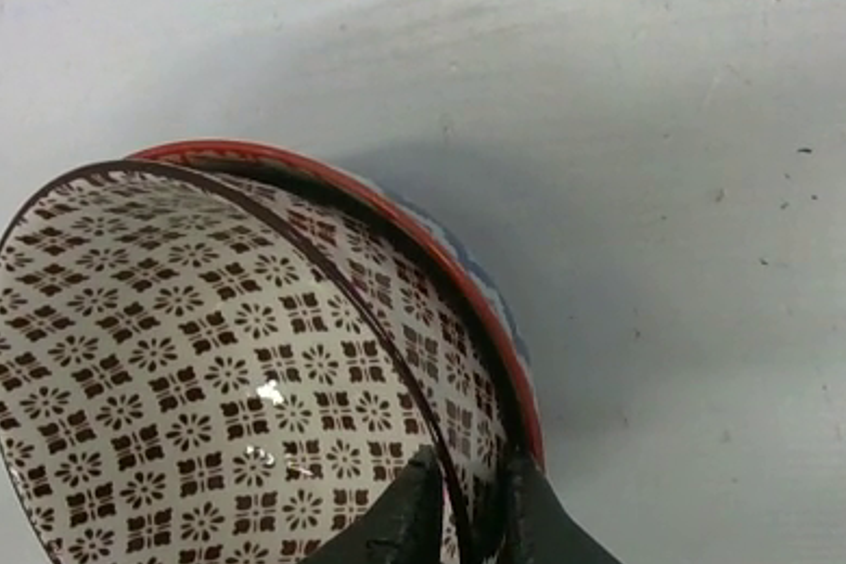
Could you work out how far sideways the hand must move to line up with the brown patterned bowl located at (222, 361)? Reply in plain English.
Maybe 6.1 cm to the left.
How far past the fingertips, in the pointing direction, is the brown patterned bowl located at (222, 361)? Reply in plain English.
About 5.7 cm, forward only.
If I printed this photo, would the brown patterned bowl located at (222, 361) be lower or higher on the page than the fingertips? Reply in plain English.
The brown patterned bowl located at (222, 361) is higher in the photo.
